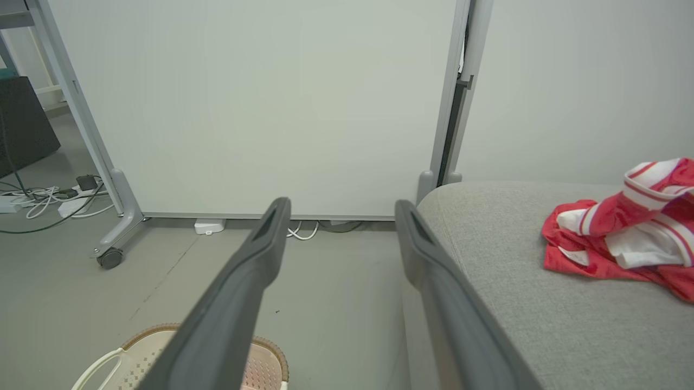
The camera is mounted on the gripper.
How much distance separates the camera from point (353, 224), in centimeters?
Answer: The depth is 92.4 cm.
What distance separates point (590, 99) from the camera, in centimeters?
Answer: Maybe 62.2 cm.
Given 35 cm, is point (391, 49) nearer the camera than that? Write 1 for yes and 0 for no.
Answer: 0
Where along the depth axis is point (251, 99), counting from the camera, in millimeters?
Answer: It's roughly 677 mm from the lens.
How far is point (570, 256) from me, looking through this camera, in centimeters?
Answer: Point (570, 256) sits about 27.2 cm away.
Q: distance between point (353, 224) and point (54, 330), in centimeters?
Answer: My estimate is 83.4 cm.
